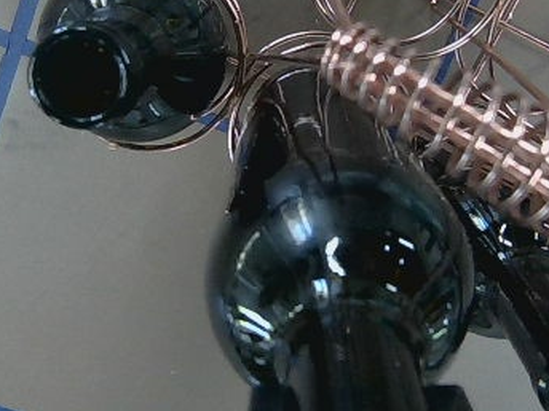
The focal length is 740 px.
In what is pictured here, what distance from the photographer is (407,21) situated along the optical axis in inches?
16.93

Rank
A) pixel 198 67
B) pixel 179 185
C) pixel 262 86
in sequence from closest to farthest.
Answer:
pixel 198 67, pixel 262 86, pixel 179 185

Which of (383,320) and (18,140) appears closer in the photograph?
(383,320)

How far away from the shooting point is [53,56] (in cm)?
18.5

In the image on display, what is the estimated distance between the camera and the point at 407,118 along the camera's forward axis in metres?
0.127

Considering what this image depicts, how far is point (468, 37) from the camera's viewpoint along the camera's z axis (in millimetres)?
399

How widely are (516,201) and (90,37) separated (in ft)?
0.369

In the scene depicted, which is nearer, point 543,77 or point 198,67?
point 198,67

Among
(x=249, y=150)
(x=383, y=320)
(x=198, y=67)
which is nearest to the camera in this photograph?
(x=383, y=320)

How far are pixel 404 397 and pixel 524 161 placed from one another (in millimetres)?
46

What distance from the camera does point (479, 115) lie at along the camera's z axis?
12.4 cm

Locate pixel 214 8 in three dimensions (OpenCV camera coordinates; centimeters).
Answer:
(-2.3, -7.6, 28.2)

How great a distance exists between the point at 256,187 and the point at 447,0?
11.10 inches

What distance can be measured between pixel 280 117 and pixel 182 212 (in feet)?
0.776

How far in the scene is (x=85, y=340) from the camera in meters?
0.493

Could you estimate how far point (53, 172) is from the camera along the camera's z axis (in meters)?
0.457

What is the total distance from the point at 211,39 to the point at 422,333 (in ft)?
0.513

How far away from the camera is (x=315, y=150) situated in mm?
198

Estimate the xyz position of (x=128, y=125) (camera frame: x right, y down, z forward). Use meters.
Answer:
(-0.054, -0.030, 0.272)

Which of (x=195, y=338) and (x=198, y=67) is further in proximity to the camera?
(x=195, y=338)

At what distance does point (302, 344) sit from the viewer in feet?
0.500

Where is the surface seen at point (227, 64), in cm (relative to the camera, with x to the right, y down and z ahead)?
(-1.9, -5.6, 29.2)

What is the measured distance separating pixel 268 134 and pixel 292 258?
0.069 m
